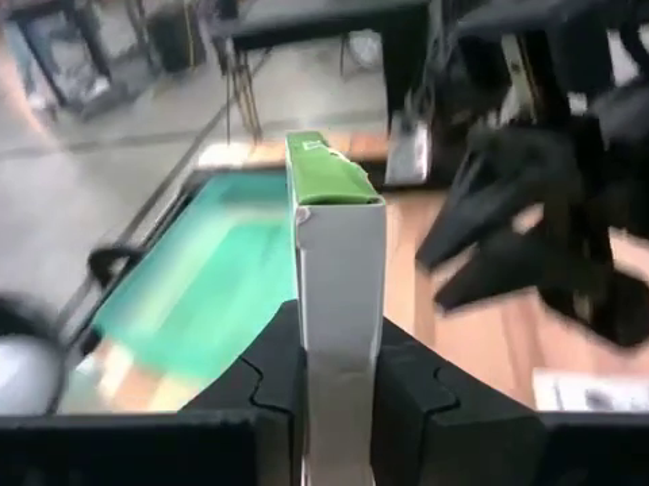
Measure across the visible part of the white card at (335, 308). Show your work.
Actual span ≈ 1.3 cm
Endpoints: (299, 310), (382, 306)
Span in the image = sqrt((382 - 299)^2 + (310 - 306)^2) = 83 px
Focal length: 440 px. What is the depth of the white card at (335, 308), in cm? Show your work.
Depth = focal length * actual span / span in the image = 440 * 1.3 / 83 = 6.9 cm
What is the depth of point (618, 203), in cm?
19.1
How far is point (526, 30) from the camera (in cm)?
16.6
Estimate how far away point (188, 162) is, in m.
2.903
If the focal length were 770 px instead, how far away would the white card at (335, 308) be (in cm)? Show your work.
Depth = focal length * actual span / span in the image = 770 * 1.3 / 83 = 12.1 cm
